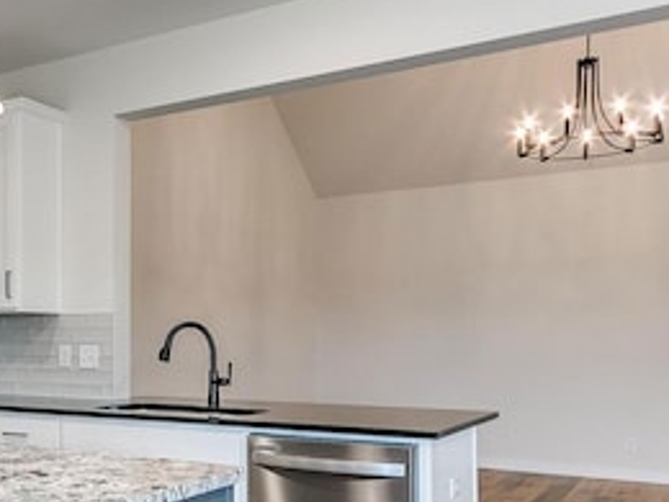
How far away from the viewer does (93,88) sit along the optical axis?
13.7ft

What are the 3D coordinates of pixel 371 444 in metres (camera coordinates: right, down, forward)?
(0.12, 0.67, 2.87)

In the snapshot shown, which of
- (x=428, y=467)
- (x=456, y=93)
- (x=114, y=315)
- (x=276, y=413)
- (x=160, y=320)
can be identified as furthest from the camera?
(x=456, y=93)

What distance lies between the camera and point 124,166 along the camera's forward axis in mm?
4186

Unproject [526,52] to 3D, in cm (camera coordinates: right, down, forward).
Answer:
(140, -149, 696)

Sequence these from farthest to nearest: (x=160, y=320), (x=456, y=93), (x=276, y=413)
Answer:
(x=456, y=93) > (x=160, y=320) > (x=276, y=413)

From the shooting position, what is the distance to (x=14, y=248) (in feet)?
13.0

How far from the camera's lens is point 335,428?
2921mm

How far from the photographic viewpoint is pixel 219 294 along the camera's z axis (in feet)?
22.0

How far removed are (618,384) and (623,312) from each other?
2.02ft

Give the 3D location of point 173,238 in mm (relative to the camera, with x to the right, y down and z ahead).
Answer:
(-1217, -91, 6066)

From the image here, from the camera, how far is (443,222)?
329 inches

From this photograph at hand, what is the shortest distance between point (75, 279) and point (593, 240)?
5096 millimetres

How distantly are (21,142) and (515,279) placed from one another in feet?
17.1

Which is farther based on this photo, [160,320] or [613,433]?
[613,433]

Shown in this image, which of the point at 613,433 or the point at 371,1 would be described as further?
the point at 613,433

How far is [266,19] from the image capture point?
12.4 feet

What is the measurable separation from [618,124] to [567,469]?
2998 millimetres

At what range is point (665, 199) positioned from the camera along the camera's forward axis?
7.60 m

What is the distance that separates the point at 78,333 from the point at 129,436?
0.99m

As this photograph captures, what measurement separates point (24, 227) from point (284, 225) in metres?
4.17

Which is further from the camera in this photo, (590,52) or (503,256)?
(503,256)

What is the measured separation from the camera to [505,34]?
333 cm
